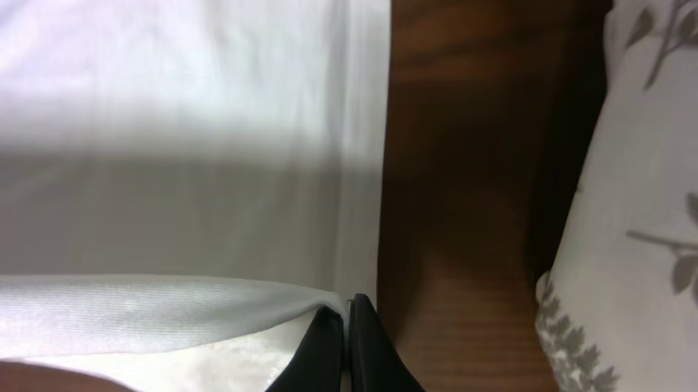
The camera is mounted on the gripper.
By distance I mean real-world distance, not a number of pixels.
**Calculate the distance from the spot at pixel (453, 152) to the spot at pixel (577, 39). Reply in plain English.**
The real-world distance between the spot at pixel (453, 152) and the spot at pixel (577, 39) is approximately 74 mm.

**Say which is more distant from the camera: the spot at pixel (263, 29) or the spot at pixel (677, 322). Reply in plain English.**
Comparing the spot at pixel (263, 29) with the spot at pixel (677, 322), the object at greater depth is the spot at pixel (263, 29).

**Give the 3D distance separating the spot at pixel (263, 29) and the spot at pixel (219, 199). Reply in plain English.**
The spot at pixel (263, 29) and the spot at pixel (219, 199) sit about 82 mm from each other.

**From this vantage point, how far off is the spot at pixel (577, 39)? Reply in plain English.**
The picture puts the spot at pixel (577, 39) at a depth of 156 mm.

**What distance is the spot at pixel (465, 337) from the camera at? Reply in plain English.**
The distance from the camera to the spot at pixel (465, 337) is 158 mm.

**Can you tell how far the spot at pixel (453, 152) is from the camera? Reply in plain English.**
Looking through the camera, the spot at pixel (453, 152) is about 161 mm away.

